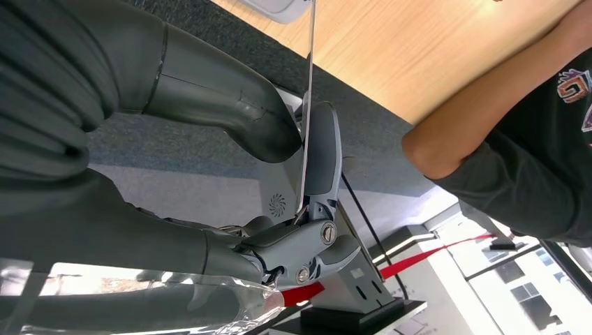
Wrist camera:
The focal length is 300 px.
Input: camera to point (518, 176) distance pls
Use millimeters.
Output: Roughly 492 millimetres.
Input: Is point (534, 59) nearer to the camera than point (514, 189), or the other way round?
Output: Point (534, 59).
Input: Say which is more distant from the camera: point (282, 87) or point (558, 229).
Output: Point (282, 87).
Input: how far away is point (477, 153) from the camera in this shot
Use millimeters.
Output: Roughly 488 millimetres.
Input: How far is point (554, 177) from me, looking through this camera? Use millimeters.
Output: Roughly 500 millimetres.
